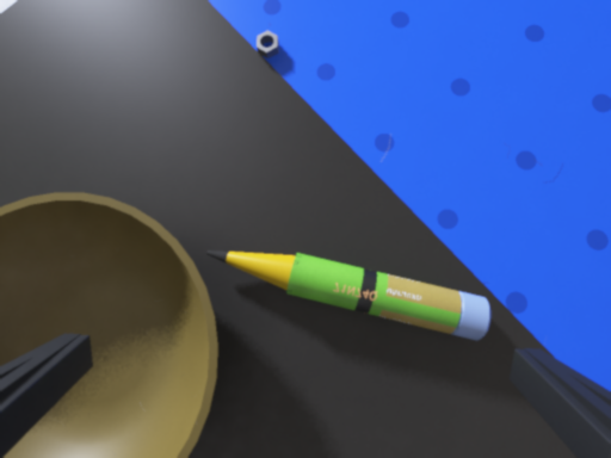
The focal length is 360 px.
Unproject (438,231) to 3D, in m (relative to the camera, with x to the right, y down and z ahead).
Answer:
(0.057, 0.001, 0.155)

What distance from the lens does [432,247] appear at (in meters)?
0.154

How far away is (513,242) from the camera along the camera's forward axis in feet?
0.502

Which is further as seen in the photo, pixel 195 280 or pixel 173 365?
pixel 173 365

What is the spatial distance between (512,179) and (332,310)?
9.6 cm

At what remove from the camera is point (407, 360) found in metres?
0.148

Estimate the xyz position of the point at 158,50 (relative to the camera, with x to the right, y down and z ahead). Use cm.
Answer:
(-7.1, -8.6, 17.5)

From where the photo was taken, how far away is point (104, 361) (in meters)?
0.150

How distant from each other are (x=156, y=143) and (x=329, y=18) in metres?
0.101

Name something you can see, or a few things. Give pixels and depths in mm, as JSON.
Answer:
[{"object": "bowl", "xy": [125, 319], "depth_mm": 152}, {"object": "nut", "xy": [264, 39], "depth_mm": 170}, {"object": "marker", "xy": [368, 291], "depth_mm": 136}]

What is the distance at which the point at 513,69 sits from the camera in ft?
0.541

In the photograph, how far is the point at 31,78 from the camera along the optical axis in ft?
0.577

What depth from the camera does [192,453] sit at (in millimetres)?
146

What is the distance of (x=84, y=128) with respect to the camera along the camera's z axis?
0.171 meters

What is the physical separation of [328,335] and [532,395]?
0.082 metres

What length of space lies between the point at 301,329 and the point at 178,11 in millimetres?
163

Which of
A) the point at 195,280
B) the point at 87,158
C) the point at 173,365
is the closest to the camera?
the point at 195,280
